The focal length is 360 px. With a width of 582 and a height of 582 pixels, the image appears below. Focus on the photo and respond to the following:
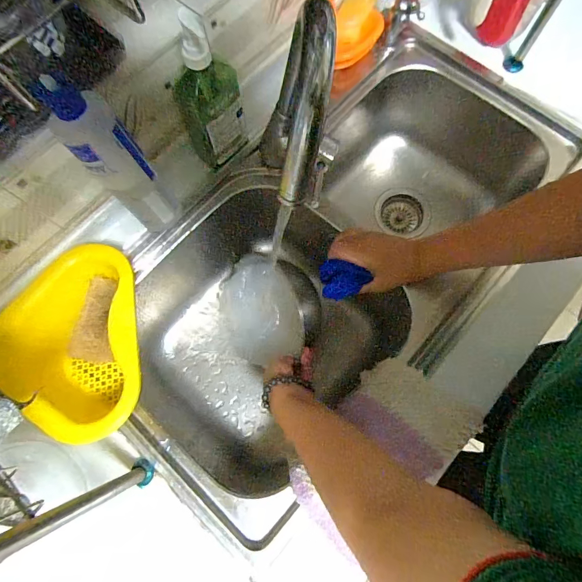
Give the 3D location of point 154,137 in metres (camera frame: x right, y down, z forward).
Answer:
(-0.191, -0.215, 0.506)

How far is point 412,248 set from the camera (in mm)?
446

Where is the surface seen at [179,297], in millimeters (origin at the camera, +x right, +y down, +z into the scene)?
(-209, 13, 672)

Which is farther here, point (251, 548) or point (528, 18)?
point (528, 18)

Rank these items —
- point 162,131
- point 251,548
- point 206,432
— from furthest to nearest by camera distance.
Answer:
point 206,432, point 162,131, point 251,548

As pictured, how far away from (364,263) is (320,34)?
256 millimetres

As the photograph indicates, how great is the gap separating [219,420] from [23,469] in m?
0.278

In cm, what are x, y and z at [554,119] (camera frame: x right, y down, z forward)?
(39.8, -26.0, 54.5)

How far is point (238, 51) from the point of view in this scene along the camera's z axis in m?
0.522

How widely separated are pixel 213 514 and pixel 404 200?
64.3cm

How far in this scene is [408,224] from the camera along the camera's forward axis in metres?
0.743

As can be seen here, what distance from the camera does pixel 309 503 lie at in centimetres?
42.5

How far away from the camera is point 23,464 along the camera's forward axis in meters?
0.447

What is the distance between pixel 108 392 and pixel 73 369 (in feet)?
0.194

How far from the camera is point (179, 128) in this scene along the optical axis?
0.511 m

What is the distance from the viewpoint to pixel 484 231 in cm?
41.4

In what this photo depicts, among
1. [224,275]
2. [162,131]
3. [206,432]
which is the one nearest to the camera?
[162,131]

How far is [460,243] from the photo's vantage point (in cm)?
42.7

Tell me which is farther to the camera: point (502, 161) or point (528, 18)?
point (502, 161)

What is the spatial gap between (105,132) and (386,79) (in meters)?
0.473

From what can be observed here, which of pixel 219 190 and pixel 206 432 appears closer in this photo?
pixel 219 190

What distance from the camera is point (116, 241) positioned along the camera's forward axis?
544mm

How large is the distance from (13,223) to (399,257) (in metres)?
0.465
